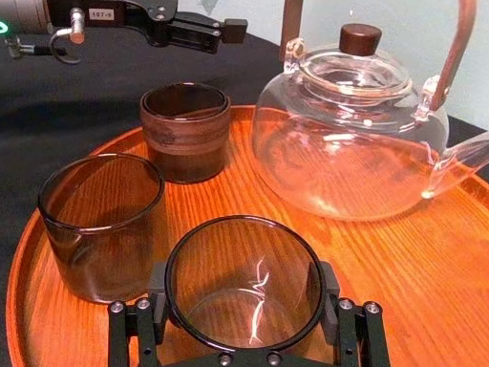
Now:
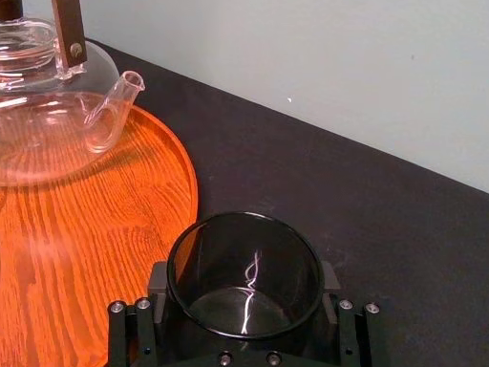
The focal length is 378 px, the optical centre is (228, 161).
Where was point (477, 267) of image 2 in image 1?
out of view
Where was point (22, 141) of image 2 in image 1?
[368, 179]
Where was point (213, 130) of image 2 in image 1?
out of view
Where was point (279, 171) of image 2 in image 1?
out of view
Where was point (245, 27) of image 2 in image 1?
out of view
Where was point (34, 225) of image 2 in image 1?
[374, 266]
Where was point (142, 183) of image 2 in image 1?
[466, 236]
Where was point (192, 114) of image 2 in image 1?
hidden
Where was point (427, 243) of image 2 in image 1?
out of view
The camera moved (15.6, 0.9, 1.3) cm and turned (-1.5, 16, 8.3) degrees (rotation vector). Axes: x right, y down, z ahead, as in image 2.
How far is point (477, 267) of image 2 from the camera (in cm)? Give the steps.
Match in image 1: out of view, so can't triangulate
Depth by eye ≈ 23.8 cm
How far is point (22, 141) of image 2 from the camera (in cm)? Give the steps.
Match in image 1: (368, 179)
Lens distortion: small
With the camera's turn undone = (368, 179) rotated by (1.5, -16, -8.3) degrees = (257, 156)
Shift in x = 257 - 22 = 235 px
Pixels from centre = 257 - 228 = 29 px
Depth = (focal length · move right - pixels from centre · move ahead) / shift = (378 · 15.6 - 29 · 1.3) / 235 = (5896.8 - 37.7) / 235 = 5859.1 / 235 = 24.9 cm
